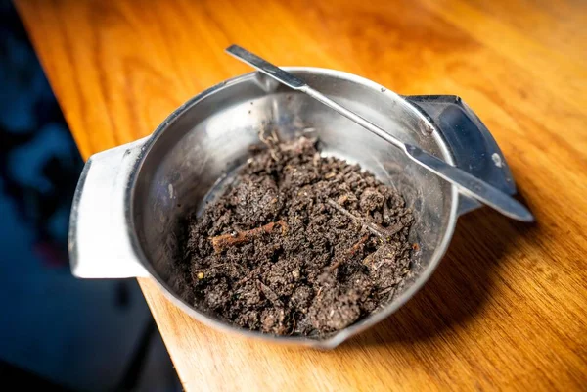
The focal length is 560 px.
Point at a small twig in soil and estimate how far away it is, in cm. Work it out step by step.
Pixel: (245, 235)
Endpoints: (212, 245), (286, 223)
Size in pixels = sqrt((286 - 212)**2 + (245 - 223)**2) = 77 px
True size ~ 3.7 cm
Depth = focal length * true size / size in pixels = 560 * 3.7 / 77 = 26.9 cm
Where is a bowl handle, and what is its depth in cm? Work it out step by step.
Pixel: (104, 217)
Endpoints: (98, 277), (110, 149)
Size in pixels = sqrt((110 - 98)**2 + (277 - 149)**2) = 129 px
True size ~ 5.5 cm
Depth = focal length * true size / size in pixels = 560 * 5.5 / 129 = 23.9 cm
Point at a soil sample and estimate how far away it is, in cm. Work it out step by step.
Pixel: (297, 244)
Endpoints: (186, 266), (411, 220)
Size in pixels = sqrt((411 - 186)**2 + (266 - 220)**2) = 230 px
True size ~ 11.0 cm
Depth = focal length * true size / size in pixels = 560 * 11.0 / 230 = 26.8 cm
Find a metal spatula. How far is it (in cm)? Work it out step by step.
Pixel: (411, 151)
Endpoints: (229, 48), (531, 219)
Size in pixels = sqrt((531 - 229)**2 + (219 - 48)**2) = 347 px
True size ~ 14.2 cm
Depth = focal length * true size / size in pixels = 560 * 14.2 / 347 = 22.9 cm
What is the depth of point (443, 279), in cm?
27.1
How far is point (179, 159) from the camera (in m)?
0.287
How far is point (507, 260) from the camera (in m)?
0.276
